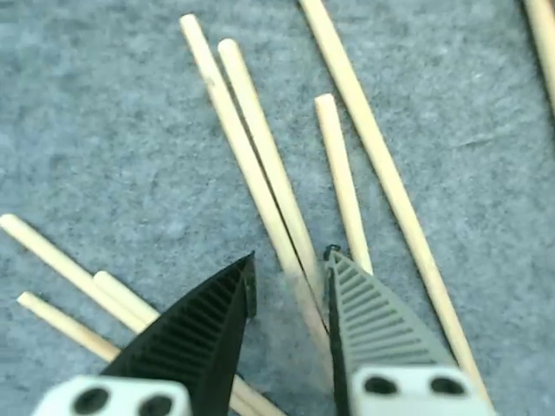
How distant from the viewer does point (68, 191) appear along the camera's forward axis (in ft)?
0.413

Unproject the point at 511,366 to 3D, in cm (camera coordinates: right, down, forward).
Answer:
(8.5, 5.6, 14.2)

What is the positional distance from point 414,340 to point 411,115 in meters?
0.063

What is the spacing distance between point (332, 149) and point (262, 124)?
22mm

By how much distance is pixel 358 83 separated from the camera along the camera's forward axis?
4.35 inches

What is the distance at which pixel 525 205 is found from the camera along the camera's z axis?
0.401 ft

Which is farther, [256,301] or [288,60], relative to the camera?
[256,301]

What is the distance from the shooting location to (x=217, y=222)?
0.420ft

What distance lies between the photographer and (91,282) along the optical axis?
135 mm

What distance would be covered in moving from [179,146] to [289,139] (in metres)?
0.033

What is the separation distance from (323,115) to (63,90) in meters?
0.076

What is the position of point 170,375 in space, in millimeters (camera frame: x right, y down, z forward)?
(-22, 35, 83)

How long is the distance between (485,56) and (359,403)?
96 millimetres

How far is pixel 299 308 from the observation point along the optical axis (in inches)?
5.42

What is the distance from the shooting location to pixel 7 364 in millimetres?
150

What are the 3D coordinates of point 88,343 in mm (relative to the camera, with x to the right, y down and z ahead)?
(-69, 49, 144)

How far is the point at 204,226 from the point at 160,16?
6.2cm

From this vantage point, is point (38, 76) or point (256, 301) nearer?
point (38, 76)

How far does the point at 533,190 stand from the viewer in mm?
120

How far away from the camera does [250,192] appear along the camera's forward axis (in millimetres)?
125
